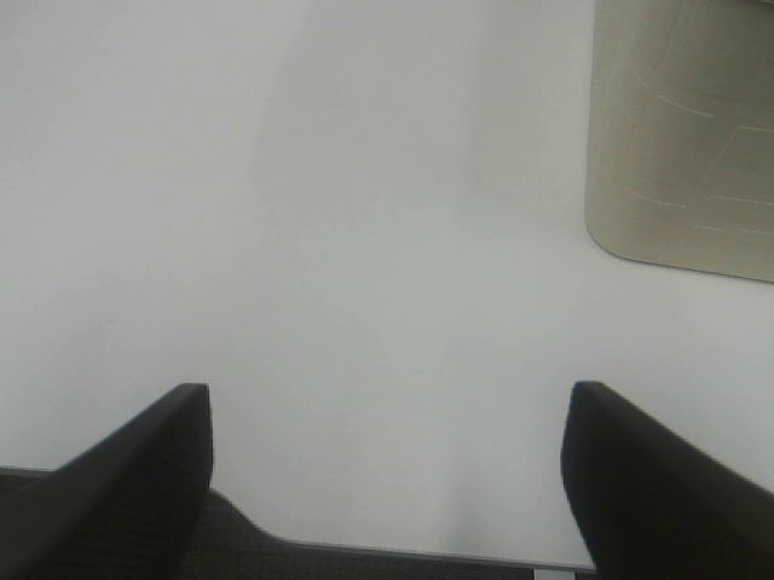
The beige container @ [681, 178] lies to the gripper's right.
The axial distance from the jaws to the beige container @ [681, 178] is 20.7 cm.
